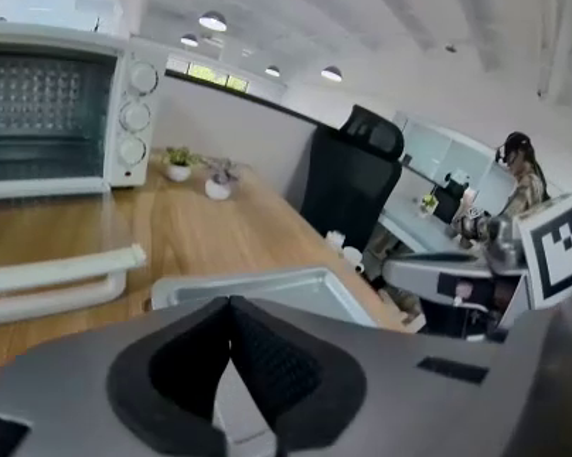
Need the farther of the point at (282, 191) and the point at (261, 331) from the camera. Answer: the point at (282, 191)
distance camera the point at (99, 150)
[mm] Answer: about 259 millimetres
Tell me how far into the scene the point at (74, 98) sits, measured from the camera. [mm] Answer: about 272 millimetres
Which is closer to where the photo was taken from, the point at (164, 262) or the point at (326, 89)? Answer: the point at (164, 262)
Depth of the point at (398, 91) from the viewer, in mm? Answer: about 4422 millimetres
